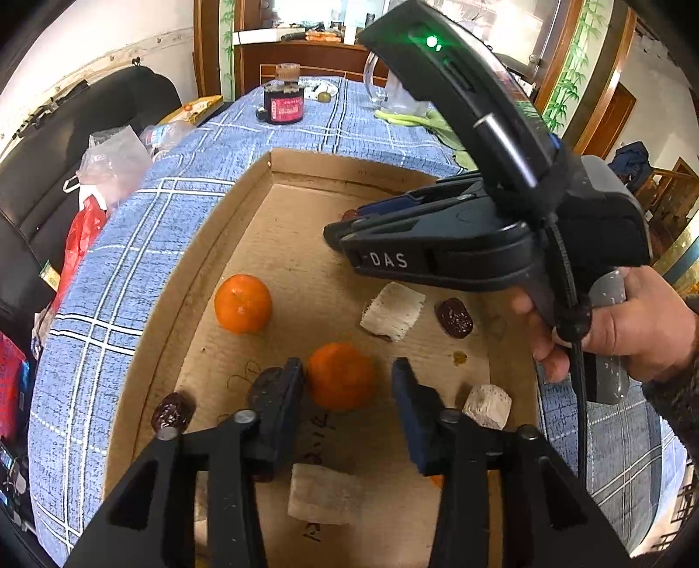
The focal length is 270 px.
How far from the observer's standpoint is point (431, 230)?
0.082 metres

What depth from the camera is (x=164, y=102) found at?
0.702m

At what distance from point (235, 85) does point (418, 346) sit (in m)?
1.329

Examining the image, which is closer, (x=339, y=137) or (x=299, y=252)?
(x=299, y=252)

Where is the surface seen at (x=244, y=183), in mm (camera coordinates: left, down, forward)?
(79, -84, 181)

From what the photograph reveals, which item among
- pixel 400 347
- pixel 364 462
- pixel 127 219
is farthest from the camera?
pixel 127 219

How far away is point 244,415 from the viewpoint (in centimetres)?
7.1

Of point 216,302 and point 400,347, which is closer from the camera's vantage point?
point 216,302

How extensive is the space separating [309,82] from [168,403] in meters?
0.591

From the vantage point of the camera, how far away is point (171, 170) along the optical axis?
0.218 m

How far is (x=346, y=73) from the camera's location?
71.8cm

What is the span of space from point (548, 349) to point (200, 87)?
61.36 inches

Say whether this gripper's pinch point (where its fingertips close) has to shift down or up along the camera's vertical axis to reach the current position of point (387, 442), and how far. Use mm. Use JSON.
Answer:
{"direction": "down", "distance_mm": 44}

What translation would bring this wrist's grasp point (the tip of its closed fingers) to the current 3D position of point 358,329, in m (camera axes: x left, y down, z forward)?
(-0.006, -0.013, 0.030)

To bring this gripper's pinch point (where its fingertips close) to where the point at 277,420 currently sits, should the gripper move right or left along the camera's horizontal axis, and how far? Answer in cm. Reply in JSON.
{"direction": "left", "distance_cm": 2.1}

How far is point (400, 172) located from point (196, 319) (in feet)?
0.626

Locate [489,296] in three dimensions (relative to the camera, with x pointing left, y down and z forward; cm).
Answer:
(-10.6, 0.2, 18.3)

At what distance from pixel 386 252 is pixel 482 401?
9.5 cm

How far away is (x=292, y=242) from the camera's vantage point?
19.3 cm

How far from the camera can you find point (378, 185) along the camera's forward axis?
21.8 cm

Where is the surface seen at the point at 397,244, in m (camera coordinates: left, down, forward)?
(-0.017, -0.017, 0.089)

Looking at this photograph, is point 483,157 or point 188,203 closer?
point 483,157

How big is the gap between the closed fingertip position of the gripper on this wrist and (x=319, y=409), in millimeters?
30

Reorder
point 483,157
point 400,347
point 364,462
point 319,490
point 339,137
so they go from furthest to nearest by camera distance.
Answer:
point 339,137 > point 400,347 > point 364,462 > point 319,490 > point 483,157

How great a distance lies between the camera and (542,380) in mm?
158

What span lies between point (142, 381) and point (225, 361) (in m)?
0.051

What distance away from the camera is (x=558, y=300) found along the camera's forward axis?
0.070 meters
